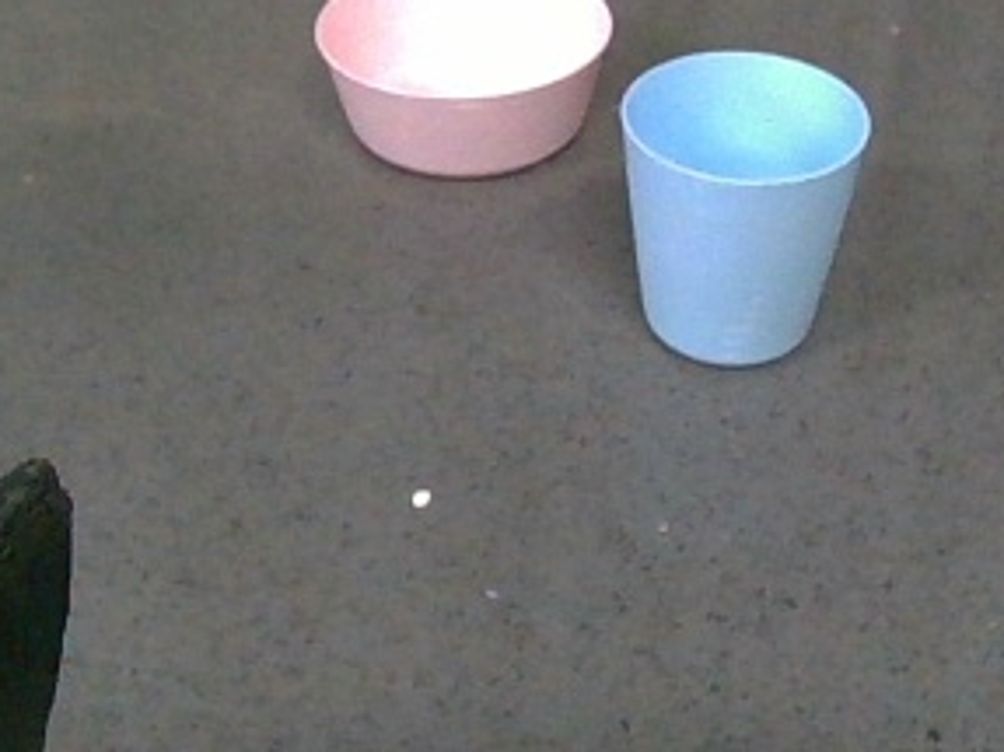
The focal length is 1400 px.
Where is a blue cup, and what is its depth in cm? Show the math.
Location: (746, 145)
Edge pixels: (745, 54), (745, 365)
Size in pixels = 365 − 54 = 311 px
True size ≈ 10.4 cm
Depth = focal length × true size ÷ size in pixels = 1400 × 10.4 ÷ 311 = 46.8 cm
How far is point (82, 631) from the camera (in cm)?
37.4
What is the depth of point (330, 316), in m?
0.488
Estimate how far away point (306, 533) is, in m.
0.404
